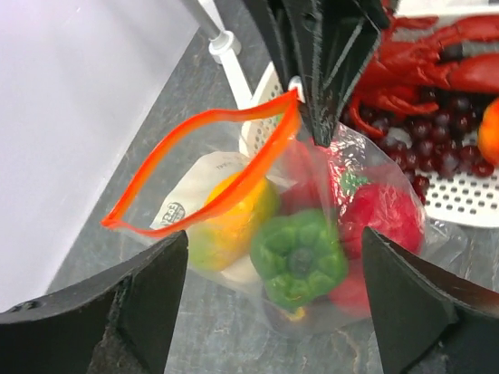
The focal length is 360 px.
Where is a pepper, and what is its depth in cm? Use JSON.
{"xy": [297, 257], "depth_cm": 26.8}
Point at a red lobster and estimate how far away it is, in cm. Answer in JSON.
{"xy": [402, 66], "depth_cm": 36.7}
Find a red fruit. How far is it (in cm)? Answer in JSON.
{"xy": [379, 206], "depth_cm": 26.8}
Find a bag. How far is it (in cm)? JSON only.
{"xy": [269, 205], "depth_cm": 30.5}
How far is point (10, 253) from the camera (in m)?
0.62
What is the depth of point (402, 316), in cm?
10.1
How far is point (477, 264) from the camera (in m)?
0.36
